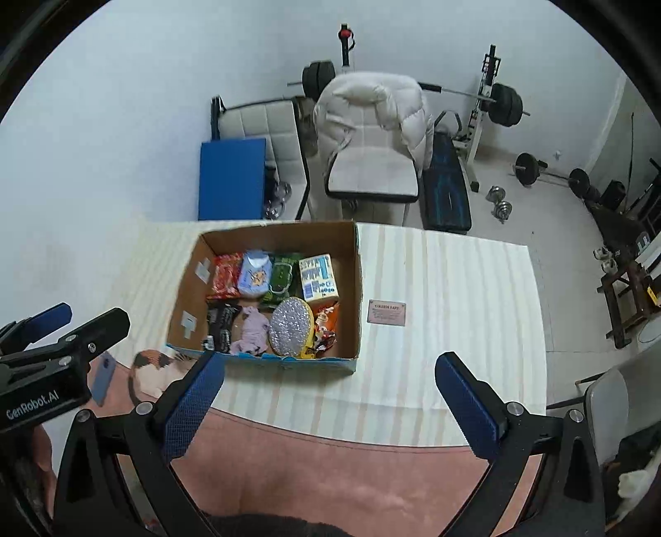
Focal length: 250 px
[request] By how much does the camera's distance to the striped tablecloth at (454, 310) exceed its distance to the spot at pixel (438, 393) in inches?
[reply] ~3 in
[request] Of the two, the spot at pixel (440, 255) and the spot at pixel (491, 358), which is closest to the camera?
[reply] the spot at pixel (491, 358)
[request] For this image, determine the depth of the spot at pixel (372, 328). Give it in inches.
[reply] ~18 in
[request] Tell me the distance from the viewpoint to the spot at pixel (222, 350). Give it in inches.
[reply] ~17 in
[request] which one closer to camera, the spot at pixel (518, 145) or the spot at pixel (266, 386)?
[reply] the spot at pixel (266, 386)
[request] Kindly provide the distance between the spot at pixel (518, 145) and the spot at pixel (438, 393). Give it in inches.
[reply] ~94 in
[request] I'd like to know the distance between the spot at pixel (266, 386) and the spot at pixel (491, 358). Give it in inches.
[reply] ~17 in
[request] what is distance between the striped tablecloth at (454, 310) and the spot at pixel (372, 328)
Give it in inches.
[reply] ~7 in
